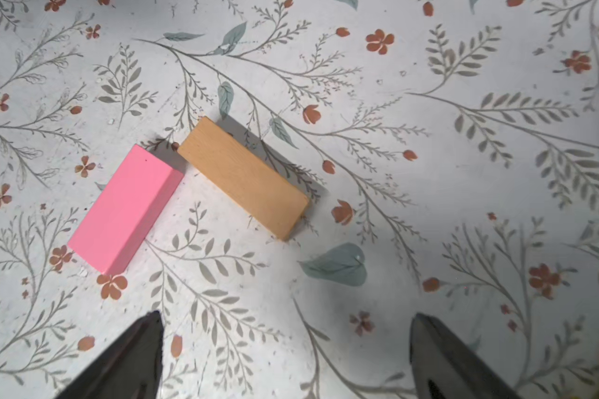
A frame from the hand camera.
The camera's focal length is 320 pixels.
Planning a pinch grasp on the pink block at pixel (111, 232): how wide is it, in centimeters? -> 3.2 cm
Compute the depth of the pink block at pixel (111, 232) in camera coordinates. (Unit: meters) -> 0.164 m
